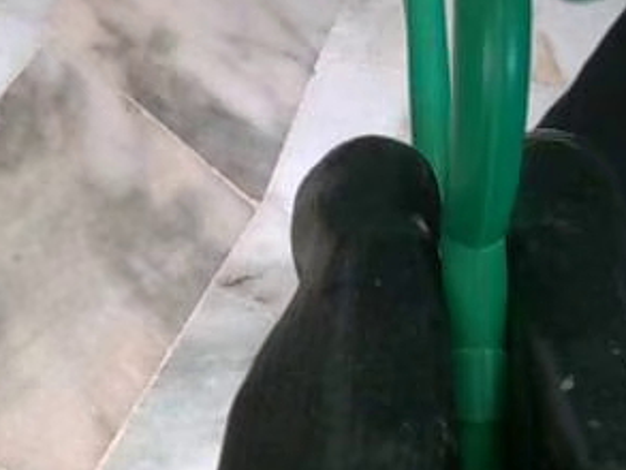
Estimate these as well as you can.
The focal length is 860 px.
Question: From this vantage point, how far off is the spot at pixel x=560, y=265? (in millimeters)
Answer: approximately 70 millimeters

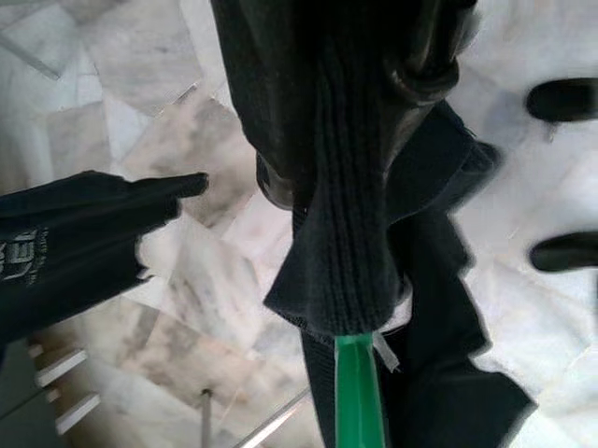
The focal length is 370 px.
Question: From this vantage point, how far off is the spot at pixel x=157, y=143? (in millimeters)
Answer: approximately 980 millimeters

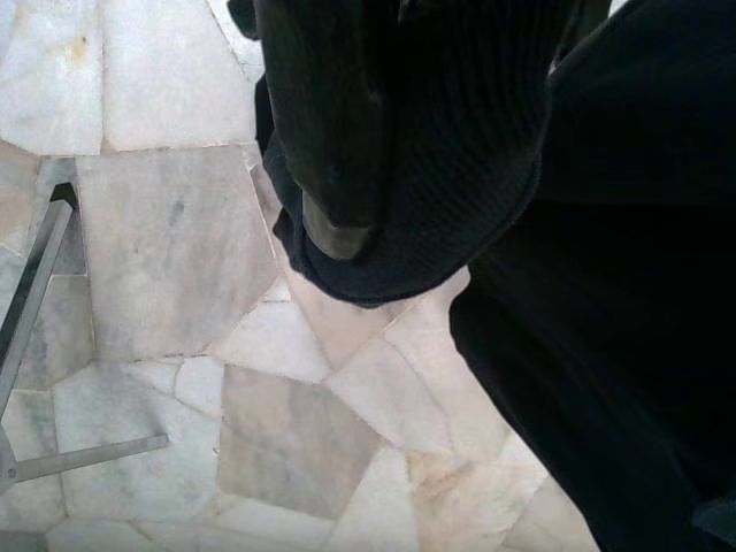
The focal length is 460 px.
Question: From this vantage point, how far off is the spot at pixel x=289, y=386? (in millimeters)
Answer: approximately 782 millimeters

